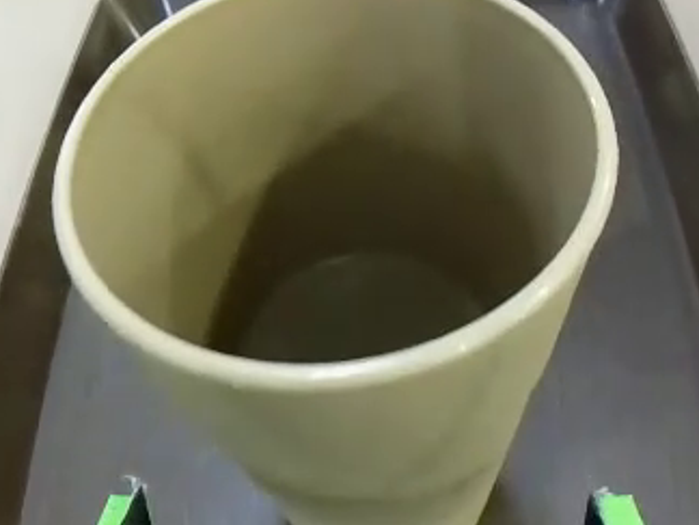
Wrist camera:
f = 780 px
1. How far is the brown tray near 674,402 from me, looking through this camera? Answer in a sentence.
Measured from the camera, the brown tray near 674,402 is 9.9 inches away.
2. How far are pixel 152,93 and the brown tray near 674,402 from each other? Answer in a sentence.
The distance of pixel 152,93 from the brown tray near 674,402 is about 7.9 inches.
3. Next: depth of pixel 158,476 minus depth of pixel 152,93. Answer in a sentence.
From the camera, pixel 158,476 is more distant than pixel 152,93 by 4.6 inches.
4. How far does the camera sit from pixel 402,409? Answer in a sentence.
Measured from the camera, pixel 402,409 is 4.0 inches away.
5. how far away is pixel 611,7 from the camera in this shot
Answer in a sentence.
Pixel 611,7 has a depth from the camera of 14.7 inches.
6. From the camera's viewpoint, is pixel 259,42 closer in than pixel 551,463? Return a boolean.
true
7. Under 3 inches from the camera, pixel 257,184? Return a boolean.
false
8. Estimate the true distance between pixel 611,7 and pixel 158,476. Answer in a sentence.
A straight line from pixel 611,7 to pixel 158,476 would be 12.2 inches long.
